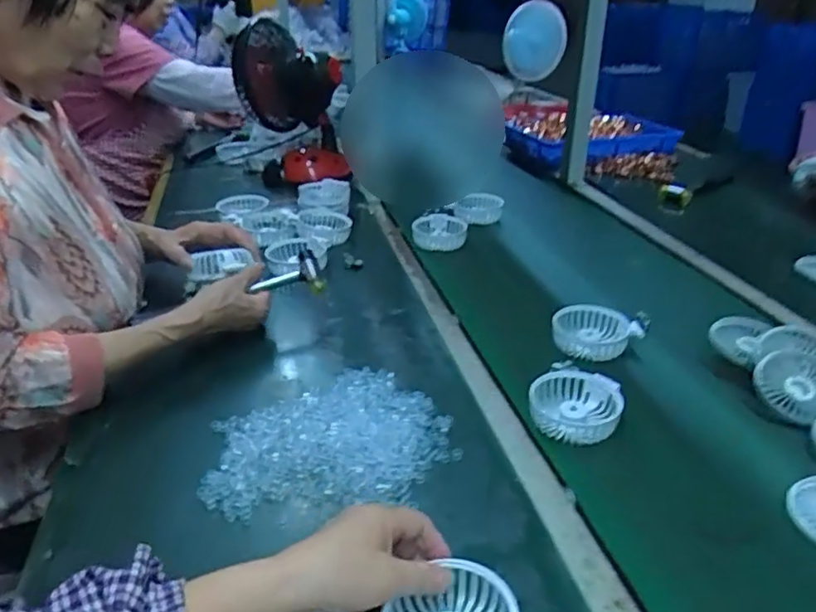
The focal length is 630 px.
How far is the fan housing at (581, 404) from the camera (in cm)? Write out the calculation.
Opposite edges: (528, 404), (624, 404)
True size ≈ 9.8 cm
Size in the image = 624 − 528 = 96 px
Depth = focal length × true size / size in the image = 630 × 9.8 / 96 = 64.3 cm
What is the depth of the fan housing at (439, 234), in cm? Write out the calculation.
Opposite edges: (411, 232), (467, 232)
True size ≈ 9.4 cm
Size in the image = 467 − 411 = 56 px
Depth = focal length × true size / size in the image = 630 × 9.4 / 56 = 105.8 cm
